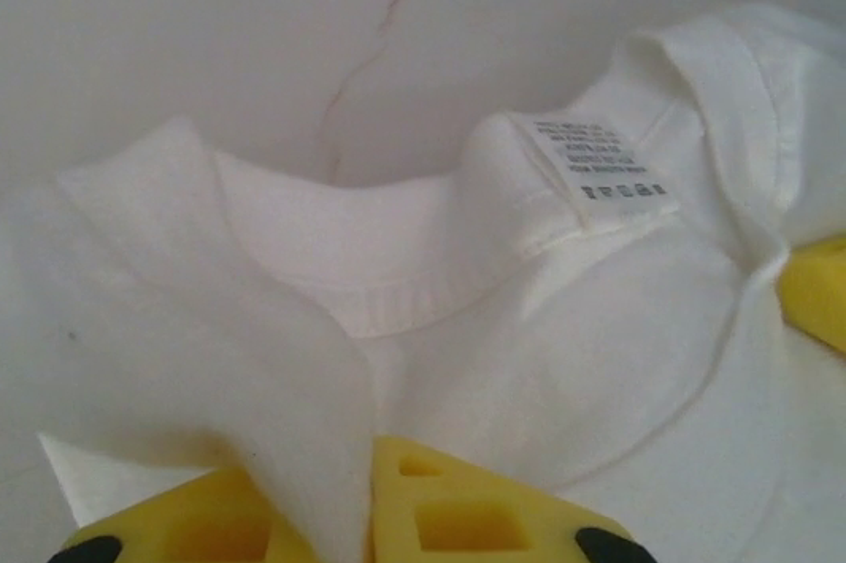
- Move the jaws to point at the label near <600, 160>: how far each way?
A: left by 51 millimeters; down by 32 millimeters B: left by 51 millimeters; up by 32 millimeters C: right by 51 millimeters; down by 32 millimeters D: right by 51 millimeters; up by 32 millimeters
- D
- Give me the side offset to the collar near <386, 306>, measured from the fingertips. A rough figure will do.
- Right by 9 millimeters.
- In the direction the gripper is pointing, how far off is the collar near <386, 306>?
A: 27 millimeters B: 52 millimeters
- B
